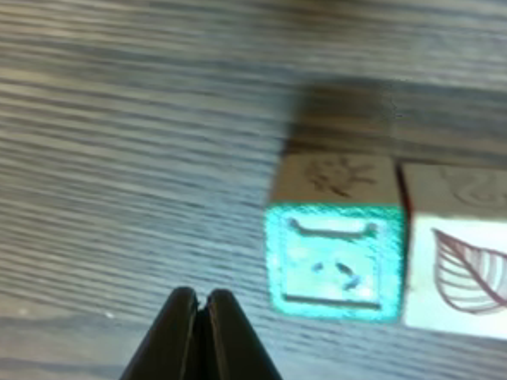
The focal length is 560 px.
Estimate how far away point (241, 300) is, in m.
0.169
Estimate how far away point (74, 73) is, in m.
0.159
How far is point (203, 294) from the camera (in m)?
0.171
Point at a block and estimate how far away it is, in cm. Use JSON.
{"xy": [488, 253], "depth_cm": 11.5}
